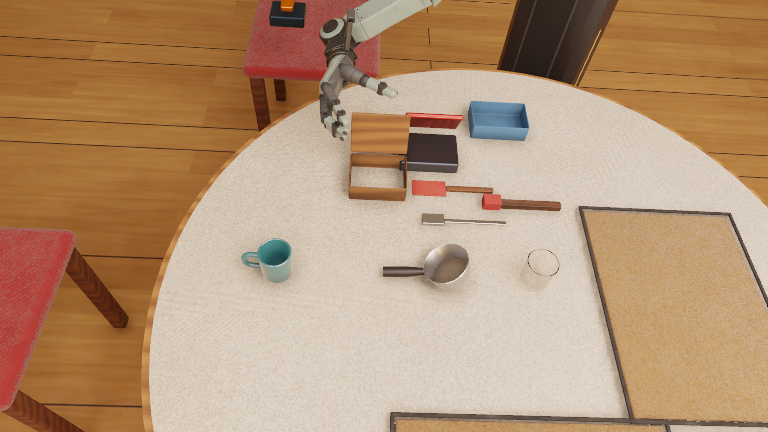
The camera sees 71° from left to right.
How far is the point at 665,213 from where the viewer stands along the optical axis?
4.137ft

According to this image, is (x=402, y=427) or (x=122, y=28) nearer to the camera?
(x=402, y=427)

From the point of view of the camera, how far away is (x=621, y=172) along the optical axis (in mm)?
1325

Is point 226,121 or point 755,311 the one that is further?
point 226,121

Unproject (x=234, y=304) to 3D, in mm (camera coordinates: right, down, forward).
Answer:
(-293, 173, 1063)

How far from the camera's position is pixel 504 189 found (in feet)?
4.172

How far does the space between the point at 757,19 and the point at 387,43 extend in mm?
2123

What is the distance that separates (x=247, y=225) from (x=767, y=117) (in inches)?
102.31

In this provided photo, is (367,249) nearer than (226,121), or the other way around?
(367,249)

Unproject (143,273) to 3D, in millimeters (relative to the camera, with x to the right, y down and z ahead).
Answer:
(-847, 202, 1910)

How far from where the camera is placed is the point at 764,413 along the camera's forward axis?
994 millimetres

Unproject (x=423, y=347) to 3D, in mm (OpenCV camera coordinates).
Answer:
(76, 251, 1037)

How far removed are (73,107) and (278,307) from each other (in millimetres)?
1824

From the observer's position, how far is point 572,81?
5.317 feet

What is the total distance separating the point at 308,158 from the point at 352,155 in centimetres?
11.3

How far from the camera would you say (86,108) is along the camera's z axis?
2.341 m

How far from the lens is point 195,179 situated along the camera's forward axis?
216.0 centimetres

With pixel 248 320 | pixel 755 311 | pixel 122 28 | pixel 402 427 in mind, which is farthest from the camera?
pixel 122 28

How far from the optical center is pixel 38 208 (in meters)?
2.036

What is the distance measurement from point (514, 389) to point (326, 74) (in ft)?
2.406

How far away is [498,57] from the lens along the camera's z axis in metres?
2.714

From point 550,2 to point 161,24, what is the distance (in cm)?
200.4

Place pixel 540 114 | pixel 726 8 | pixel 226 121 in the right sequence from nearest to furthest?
pixel 540 114, pixel 226 121, pixel 726 8
